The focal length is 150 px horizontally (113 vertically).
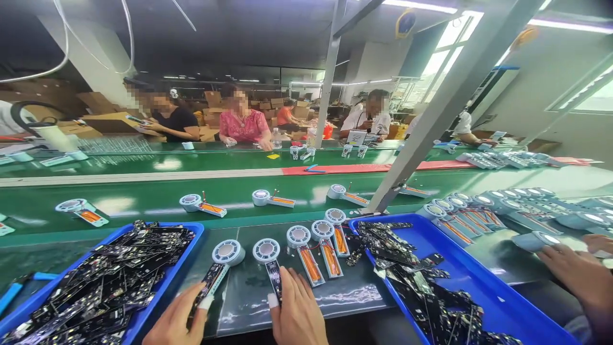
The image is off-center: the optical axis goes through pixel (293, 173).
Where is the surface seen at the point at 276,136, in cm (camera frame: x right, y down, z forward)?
(-37.0, -105.3, 324.2)

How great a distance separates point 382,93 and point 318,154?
2.802ft

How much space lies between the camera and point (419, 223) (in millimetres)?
473

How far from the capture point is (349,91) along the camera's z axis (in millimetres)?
4833

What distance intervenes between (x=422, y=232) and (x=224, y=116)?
1398 mm

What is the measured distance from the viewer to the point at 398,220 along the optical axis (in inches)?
18.81

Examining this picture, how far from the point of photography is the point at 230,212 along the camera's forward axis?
1.692 ft

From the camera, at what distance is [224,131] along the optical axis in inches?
47.77

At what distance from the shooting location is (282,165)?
1.135 m

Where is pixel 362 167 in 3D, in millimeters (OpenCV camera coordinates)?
(384, -39, 837)

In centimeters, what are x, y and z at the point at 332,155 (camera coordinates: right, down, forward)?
(27.7, -16.2, 106.8)

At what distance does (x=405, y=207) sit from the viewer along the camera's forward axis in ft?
1.767

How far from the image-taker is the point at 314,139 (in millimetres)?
1069

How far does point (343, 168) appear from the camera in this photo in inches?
31.93
